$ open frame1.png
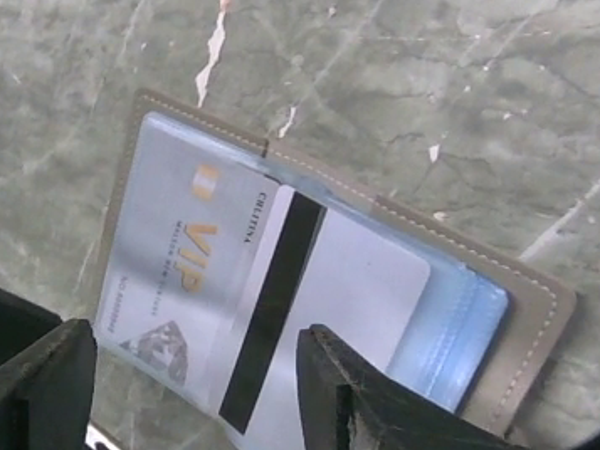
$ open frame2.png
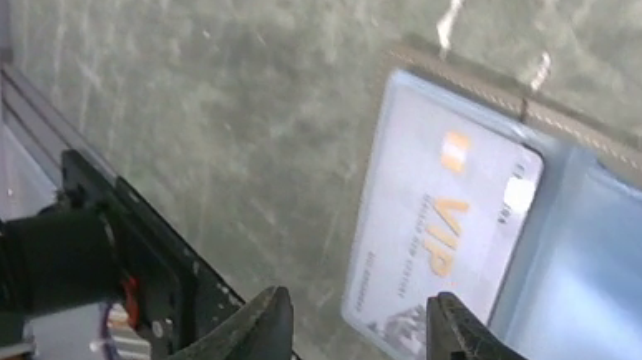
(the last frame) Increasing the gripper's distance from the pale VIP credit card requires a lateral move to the left.
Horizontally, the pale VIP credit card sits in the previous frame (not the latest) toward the left.
